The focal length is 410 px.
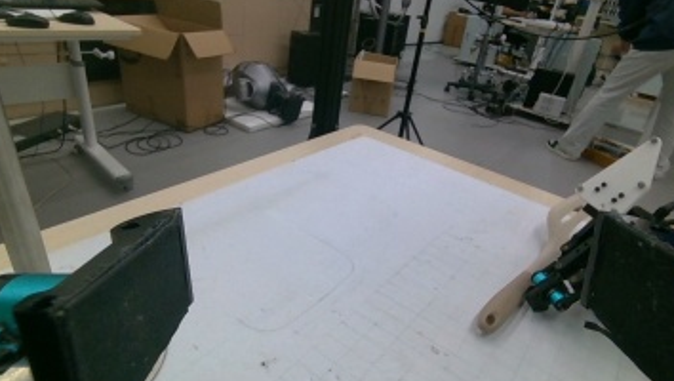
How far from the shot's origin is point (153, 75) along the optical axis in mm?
2270

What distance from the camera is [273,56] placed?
11.082 feet

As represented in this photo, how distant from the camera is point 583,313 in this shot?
1.368ft

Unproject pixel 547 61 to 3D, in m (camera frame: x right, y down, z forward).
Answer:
(1.788, -1.090, 3.495)

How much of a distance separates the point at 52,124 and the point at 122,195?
73.1cm

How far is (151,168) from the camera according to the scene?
190.0 cm

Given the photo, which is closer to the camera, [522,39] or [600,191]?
[600,191]

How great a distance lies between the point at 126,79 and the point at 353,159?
7.124 ft

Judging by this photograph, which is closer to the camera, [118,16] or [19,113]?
[19,113]

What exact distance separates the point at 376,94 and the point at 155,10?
1.473 meters

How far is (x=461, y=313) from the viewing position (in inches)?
15.65

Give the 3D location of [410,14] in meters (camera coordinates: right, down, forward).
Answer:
(0.680, -1.627, 3.856)

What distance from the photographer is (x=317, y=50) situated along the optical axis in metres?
3.222

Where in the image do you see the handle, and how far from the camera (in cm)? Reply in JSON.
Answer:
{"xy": [513, 305], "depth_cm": 40.2}

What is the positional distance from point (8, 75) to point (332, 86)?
121.7 cm

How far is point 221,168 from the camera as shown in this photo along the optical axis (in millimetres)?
1985

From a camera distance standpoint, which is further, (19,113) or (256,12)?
(256,12)

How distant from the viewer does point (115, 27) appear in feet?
4.711
